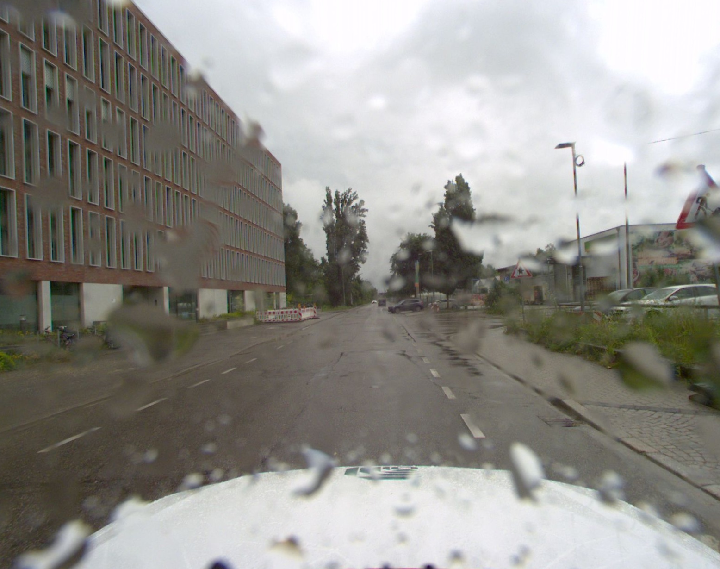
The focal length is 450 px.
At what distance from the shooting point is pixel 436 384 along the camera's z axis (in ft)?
26.9

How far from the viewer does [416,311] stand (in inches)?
2140

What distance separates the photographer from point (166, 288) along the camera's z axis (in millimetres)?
32474

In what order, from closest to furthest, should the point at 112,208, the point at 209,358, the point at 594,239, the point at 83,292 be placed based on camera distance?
the point at 209,358 < the point at 83,292 < the point at 112,208 < the point at 594,239

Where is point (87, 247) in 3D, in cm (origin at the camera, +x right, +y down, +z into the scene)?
(-1458, -191, 2472)

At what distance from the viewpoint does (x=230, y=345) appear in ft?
67.2

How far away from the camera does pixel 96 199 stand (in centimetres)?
2566

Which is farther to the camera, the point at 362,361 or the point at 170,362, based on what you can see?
the point at 170,362

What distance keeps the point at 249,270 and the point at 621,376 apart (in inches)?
1778

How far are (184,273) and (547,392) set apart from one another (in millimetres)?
32638

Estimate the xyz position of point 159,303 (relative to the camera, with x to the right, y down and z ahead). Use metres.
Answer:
(-14.01, 1.32, 32.06)

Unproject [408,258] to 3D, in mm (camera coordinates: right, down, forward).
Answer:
(8052, -4119, 72735)

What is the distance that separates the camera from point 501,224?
17.6m

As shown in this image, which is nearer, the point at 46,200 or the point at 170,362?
the point at 170,362

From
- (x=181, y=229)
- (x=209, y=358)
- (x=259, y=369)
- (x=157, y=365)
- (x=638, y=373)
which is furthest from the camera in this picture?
(x=181, y=229)

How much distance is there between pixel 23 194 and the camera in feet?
68.3

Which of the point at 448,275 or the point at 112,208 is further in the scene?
the point at 448,275

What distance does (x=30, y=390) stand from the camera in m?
9.86

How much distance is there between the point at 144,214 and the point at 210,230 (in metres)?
10.2

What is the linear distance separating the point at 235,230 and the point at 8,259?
2709 centimetres

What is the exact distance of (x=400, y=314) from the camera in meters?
54.2

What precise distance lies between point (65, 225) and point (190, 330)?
815cm

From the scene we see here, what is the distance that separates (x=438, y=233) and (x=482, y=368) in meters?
40.1
